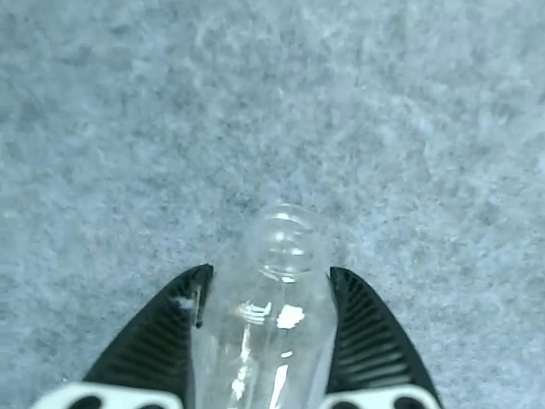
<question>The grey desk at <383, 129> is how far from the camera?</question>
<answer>11.8 cm</answer>
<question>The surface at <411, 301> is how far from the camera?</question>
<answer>14.5 cm</answer>
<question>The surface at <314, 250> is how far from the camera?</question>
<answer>13.1 cm</answer>
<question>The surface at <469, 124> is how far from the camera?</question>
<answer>11.7 cm</answer>
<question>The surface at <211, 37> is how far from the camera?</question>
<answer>10.9 cm</answer>
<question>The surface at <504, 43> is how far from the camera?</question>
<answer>10.8 cm</answer>
